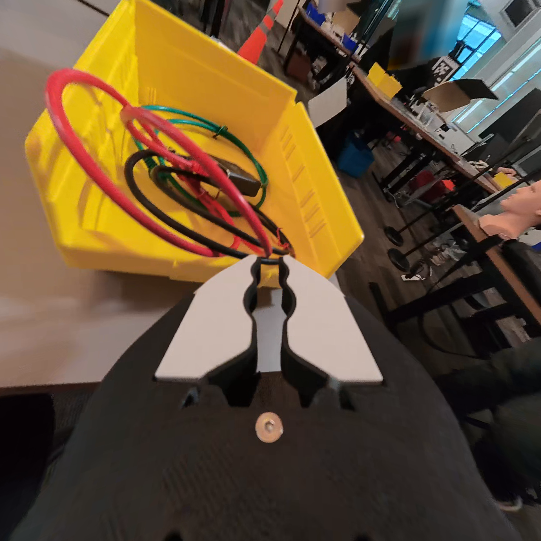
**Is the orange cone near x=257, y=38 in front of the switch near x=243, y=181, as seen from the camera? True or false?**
False

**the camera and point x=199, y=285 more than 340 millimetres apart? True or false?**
False

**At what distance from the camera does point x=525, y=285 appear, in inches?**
Roughly 36.6 inches from the viewpoint.

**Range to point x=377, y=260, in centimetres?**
Approximately 187.7 centimetres.

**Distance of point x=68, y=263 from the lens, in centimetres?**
The camera is 14.2 centimetres from point x=68, y=263.

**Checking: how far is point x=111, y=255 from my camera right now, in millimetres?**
About 144 millimetres.

